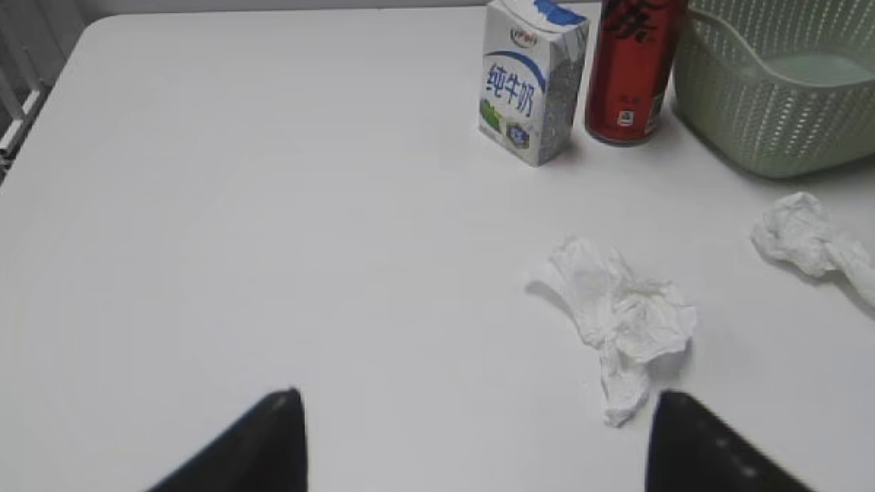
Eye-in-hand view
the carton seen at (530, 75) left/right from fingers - right: 0.04 metres
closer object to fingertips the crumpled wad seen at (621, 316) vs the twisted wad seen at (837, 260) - the crumpled wad
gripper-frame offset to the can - right: 0.11 metres, then up: 0.04 metres, then forward: 0.41 metres
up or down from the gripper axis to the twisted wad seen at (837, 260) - down
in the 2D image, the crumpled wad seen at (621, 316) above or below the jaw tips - above
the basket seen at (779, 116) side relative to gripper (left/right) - right
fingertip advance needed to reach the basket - 0.37 metres
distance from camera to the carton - 0.50 metres
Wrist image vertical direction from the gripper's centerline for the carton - up
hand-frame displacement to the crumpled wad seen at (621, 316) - right: 0.09 metres, then down: 0.11 metres, then forward: 0.28 metres
